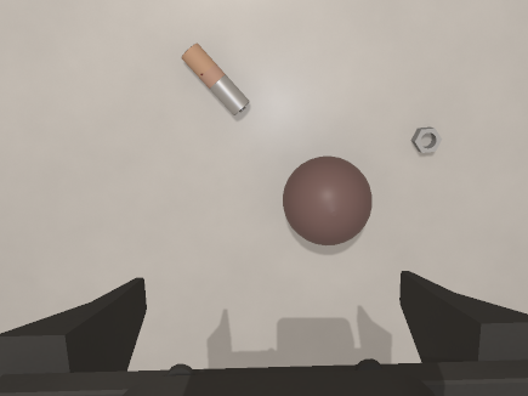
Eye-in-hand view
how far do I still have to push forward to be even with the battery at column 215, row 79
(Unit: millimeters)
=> Estimated 161 millimeters.
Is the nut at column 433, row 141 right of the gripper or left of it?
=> That's right.
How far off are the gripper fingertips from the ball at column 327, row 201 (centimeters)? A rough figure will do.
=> About 12 centimeters from the ball at column 327, row 201.
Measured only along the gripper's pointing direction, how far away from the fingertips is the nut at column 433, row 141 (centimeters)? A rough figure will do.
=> It's 17 centimeters.
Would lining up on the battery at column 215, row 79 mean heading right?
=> No
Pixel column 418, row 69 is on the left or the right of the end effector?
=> Going by the photo, right.
